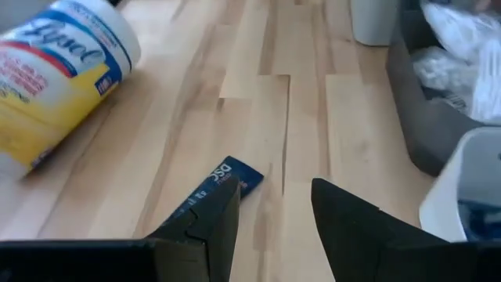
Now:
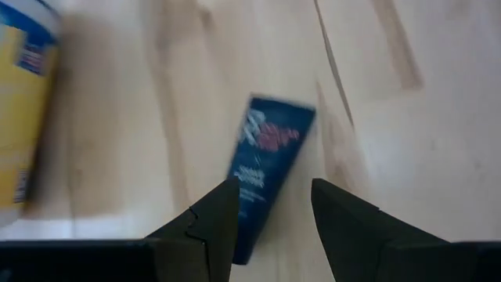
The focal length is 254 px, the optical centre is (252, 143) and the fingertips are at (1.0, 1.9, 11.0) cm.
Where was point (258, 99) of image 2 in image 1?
[232, 158]
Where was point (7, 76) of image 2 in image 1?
[85, 87]
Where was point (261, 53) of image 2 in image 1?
[245, 135]
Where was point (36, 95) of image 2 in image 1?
[91, 104]
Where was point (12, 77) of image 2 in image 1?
[87, 88]
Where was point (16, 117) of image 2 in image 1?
[73, 111]
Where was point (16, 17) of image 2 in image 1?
[109, 59]
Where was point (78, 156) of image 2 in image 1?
[92, 153]
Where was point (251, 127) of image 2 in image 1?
[219, 172]
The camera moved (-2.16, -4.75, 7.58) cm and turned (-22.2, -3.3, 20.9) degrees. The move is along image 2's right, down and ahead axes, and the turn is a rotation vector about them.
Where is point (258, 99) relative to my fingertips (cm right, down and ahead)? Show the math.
Same point in image 1: (232, 158)
Lens distortion: small
Without the rotation = (232, 158) rotated by (22.2, 3.3, -20.9) degrees = (234, 63)
Shift in y = 63 - 99 = -36 px
Pixels from centre = 63 - 143 = -80 px
Depth = (focal length * move down - pixels from centre * move ahead) / shift = (254 * (-4.75) - (-80) * 7.58) / (-36) = (-1206.5 - (-606.4)) / (-36) = -600.1 / (-36) = 16.7 cm
Right of the camera = (x - centre x) * depth / focal length = (258 - 252) * 16.7 / 254 = 0.4 cm
Down from the camera = (y - centre y) * depth / focal length = (99 - 143) * 16.7 / 254 = -2.9 cm
Offset = (right, down, depth) - fingertips = (0.4, -2.9, 16.7) - (1.0, 1.9, 11.0) = (-0.6, -4.8, 5.7) cm
Would the fingertips close on that exact spot? no
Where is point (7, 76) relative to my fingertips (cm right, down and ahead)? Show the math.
Same point in image 1: (85, 87)
Lens distortion: small
Without the rotation = (85, 87) rotated by (22.2, 3.3, -20.9) degrees = (58, 48)
Shift in x = 58 - 7 = 51 px
Pixels from centre = 58 - 252 = -194 px
Depth = (focal length * move right - pixels from centre * move ahead) / shift = (254 * (-2.16) - (-194) * 7.58) / 51 = (-548.64 - (-1470.52)) / 51 = 921.88 / 51 = 18.1 cm
Right of the camera ~ -17.7 cm
Down from the camera ~ -4.8 cm
Offset = (right, down, depth) - fingertips = (-17.7, -4.8, 18.1) - (1.0, 1.9, 11.0) = (-18.7, -6.7, 7.1) cm
Would the fingertips close on that exact spot? no
